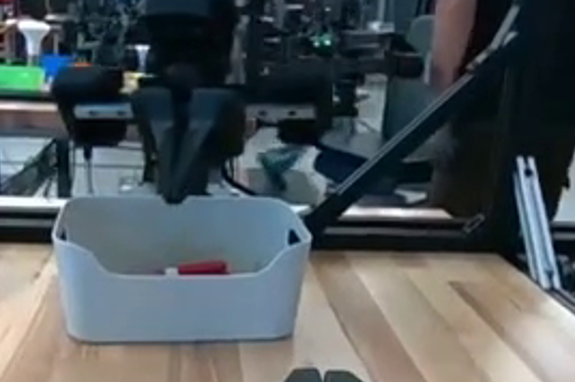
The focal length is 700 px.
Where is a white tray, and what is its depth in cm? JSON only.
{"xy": [127, 237], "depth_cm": 63.7}
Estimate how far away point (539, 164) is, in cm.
79.1
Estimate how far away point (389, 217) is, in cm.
80.7
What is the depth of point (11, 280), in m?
0.631
